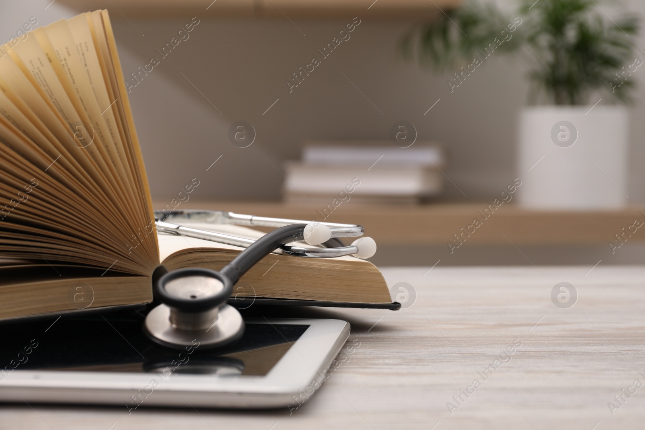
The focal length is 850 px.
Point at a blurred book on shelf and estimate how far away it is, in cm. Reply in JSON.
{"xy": [366, 173], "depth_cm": 104.7}
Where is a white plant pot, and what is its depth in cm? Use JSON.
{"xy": [573, 157], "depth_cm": 103.3}
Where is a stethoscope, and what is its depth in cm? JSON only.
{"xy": [213, 287], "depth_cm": 43.5}
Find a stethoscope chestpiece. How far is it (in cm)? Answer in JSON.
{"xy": [193, 310], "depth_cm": 42.6}
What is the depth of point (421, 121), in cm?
122.6
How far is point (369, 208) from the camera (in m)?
1.035
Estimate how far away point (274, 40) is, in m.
1.221
